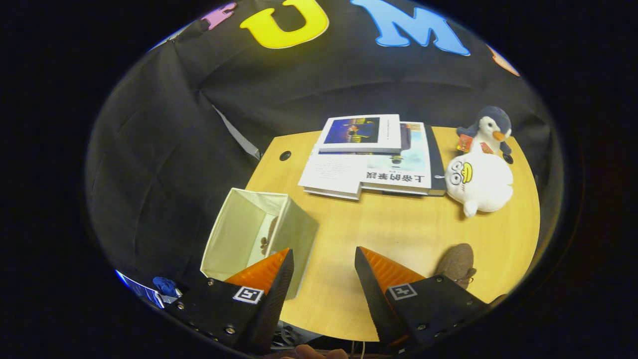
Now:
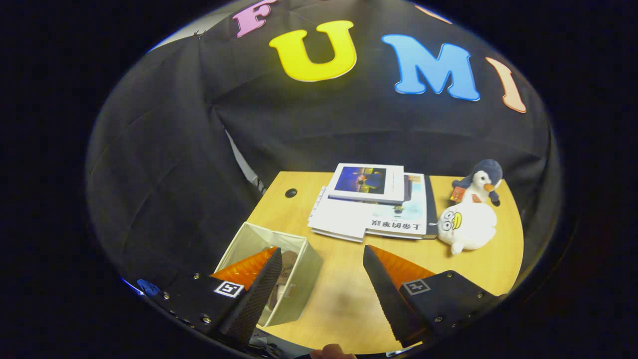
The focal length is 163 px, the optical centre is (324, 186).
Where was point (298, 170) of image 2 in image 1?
[291, 133]
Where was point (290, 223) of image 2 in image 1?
[285, 186]
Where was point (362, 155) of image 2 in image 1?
[354, 109]
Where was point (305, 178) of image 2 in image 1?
[298, 140]
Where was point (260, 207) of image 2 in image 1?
[257, 175]
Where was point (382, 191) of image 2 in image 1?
[375, 140]
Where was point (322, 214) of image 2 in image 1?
[313, 171]
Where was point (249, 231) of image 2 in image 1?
[238, 197]
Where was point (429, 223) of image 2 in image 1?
[435, 176]
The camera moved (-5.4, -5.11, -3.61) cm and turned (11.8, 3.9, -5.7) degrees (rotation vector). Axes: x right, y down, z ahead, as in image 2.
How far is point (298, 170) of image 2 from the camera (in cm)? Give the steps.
Same point in image 1: (291, 133)
Lens distortion: too large to triangulate
Estimated depth ≈ 84.3 cm
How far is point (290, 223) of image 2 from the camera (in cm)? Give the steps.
Same point in image 1: (285, 186)
Lens distortion: too large to triangulate
Estimated depth ≈ 56.3 cm
